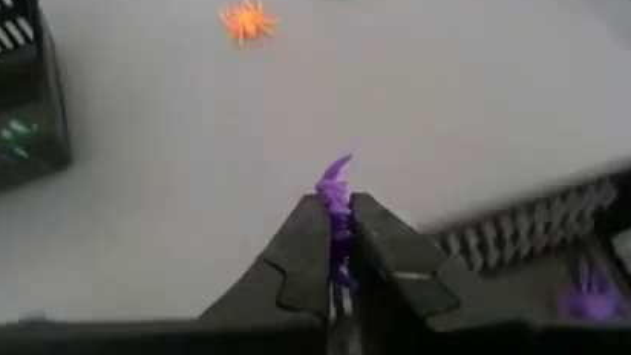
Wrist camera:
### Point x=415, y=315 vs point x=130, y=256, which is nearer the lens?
Point x=415, y=315.

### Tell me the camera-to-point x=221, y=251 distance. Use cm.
22.4 cm.

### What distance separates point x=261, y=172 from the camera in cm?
23.9 cm.

